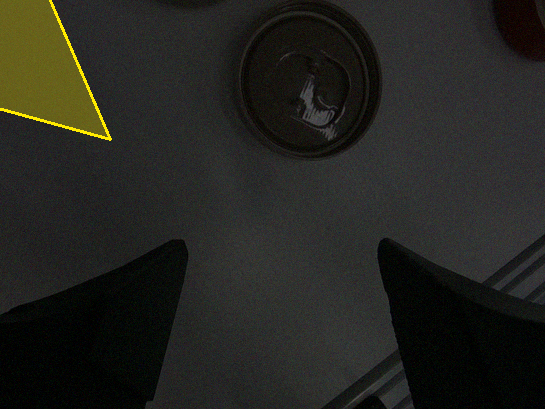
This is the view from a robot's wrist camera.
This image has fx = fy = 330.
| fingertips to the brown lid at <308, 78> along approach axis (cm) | 16 |
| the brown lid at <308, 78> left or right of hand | right |
